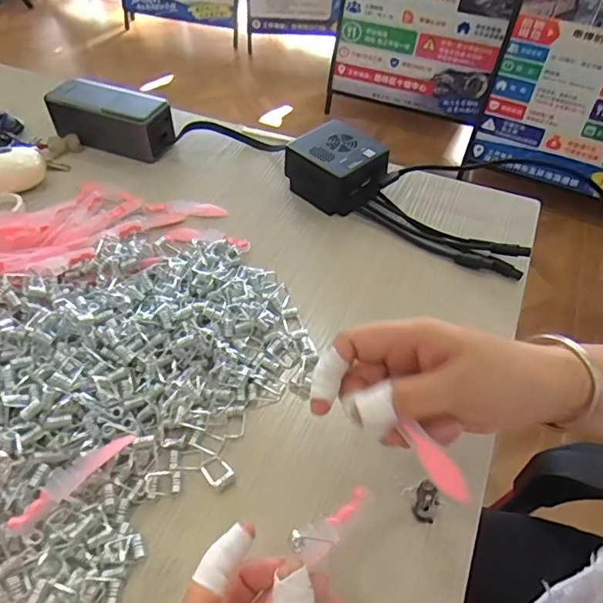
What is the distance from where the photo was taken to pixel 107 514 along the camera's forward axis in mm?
305

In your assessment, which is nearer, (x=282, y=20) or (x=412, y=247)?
(x=412, y=247)

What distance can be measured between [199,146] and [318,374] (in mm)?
382

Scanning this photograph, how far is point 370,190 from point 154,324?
0.810 ft

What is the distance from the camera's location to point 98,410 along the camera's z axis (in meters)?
0.33

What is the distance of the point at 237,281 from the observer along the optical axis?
0.42 meters

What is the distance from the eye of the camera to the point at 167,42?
2.45m

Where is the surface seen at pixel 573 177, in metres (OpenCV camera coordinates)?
(0.816, -0.371, 1.517)

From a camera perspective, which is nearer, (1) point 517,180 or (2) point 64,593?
(2) point 64,593

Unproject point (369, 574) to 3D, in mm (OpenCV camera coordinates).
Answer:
(39, 156, 289)

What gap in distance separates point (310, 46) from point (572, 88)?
122.7 cm

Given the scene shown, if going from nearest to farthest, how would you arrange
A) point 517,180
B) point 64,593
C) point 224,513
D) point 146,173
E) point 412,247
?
point 64,593
point 224,513
point 412,247
point 146,173
point 517,180

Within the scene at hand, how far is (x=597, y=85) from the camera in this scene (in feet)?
4.63

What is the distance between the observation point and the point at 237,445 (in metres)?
0.34

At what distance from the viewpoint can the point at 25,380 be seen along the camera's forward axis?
33.3 centimetres

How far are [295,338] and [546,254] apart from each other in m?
1.30

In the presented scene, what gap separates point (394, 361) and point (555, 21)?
1.52 meters

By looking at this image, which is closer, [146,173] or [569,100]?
[146,173]

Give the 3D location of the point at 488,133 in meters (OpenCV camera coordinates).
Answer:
(0.582, -0.522, 1.572)

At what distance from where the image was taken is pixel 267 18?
7.314 feet

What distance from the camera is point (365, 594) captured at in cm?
28.2

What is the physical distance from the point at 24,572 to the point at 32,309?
0.586 feet

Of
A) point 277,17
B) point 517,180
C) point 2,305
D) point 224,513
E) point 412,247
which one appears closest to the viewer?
point 224,513
